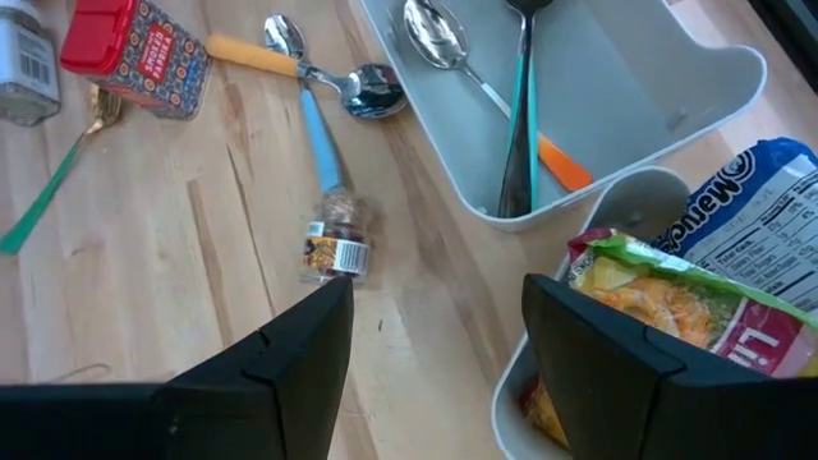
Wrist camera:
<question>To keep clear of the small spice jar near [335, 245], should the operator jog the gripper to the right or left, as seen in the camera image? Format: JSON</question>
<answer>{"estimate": "right"}</answer>
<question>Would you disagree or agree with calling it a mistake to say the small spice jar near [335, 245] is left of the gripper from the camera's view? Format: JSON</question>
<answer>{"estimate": "disagree"}</answer>
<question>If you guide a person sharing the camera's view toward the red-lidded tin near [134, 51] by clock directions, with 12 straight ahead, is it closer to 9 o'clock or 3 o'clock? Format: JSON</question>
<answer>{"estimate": "9 o'clock"}</answer>
